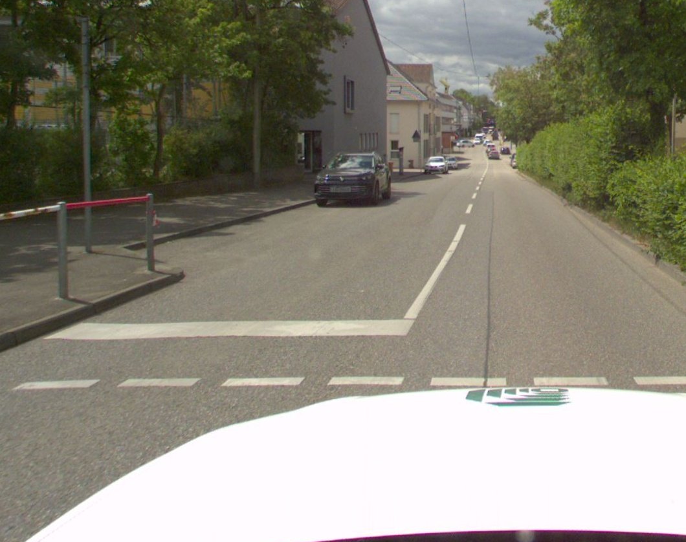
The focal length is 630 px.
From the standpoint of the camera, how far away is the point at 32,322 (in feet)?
21.1

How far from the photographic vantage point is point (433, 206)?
17721mm

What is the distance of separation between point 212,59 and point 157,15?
162 inches

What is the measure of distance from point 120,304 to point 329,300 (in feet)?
6.84

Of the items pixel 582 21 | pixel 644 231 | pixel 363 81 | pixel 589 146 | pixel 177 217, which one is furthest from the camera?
pixel 363 81

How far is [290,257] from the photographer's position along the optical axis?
391 inches

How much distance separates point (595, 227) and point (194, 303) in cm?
823

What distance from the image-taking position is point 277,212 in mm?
17618

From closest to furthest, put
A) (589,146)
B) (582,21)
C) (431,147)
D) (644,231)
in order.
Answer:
(644,231)
(582,21)
(589,146)
(431,147)

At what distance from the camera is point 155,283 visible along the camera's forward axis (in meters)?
8.30

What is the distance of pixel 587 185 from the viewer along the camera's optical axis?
48.5 feet

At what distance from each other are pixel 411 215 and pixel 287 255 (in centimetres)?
583

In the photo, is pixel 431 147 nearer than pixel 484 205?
No

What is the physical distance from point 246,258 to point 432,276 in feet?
10.8

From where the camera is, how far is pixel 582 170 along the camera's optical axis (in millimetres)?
14472

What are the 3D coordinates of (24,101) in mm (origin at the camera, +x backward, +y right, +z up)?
(-15601, -6723, 3798)

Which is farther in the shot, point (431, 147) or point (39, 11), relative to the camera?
point (431, 147)

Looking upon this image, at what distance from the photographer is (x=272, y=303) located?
6.97 meters

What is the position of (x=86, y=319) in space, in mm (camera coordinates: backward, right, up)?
(-6805, -2238, -369)

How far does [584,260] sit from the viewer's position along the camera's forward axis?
8474 millimetres

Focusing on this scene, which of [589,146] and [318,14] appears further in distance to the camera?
[318,14]

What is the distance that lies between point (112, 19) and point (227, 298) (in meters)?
14.1

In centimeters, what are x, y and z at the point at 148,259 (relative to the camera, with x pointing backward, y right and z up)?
(-978, -253, 24)
